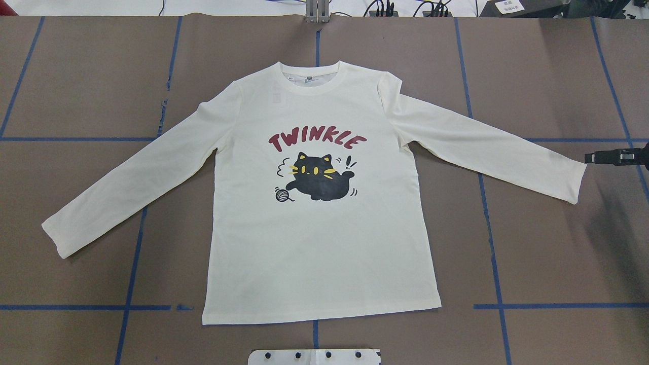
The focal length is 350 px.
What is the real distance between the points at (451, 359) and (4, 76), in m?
1.307
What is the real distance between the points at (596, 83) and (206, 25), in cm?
110.7
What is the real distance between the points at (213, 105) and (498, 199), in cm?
75.1
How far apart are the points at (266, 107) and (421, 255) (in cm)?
53.4
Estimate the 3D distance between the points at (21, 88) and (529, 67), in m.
1.372
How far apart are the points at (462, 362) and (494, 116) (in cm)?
60.1
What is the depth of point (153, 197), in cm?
83.2
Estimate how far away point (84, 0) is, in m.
1.195
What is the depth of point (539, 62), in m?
0.989
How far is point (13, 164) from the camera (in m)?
0.861
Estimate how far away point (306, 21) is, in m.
1.016
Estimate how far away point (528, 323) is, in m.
0.757
